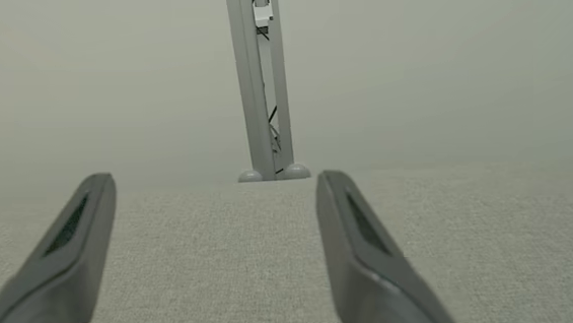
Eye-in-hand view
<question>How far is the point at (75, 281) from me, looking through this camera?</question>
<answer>7.6 centimetres</answer>
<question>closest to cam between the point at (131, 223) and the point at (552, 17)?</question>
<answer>the point at (131, 223)</answer>
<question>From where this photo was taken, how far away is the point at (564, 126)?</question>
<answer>75.6 centimetres</answer>
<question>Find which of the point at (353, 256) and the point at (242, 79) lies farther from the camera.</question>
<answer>the point at (242, 79)</answer>
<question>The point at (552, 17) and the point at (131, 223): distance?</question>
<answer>59.4 centimetres</answer>
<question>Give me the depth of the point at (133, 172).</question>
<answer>80.0 centimetres</answer>
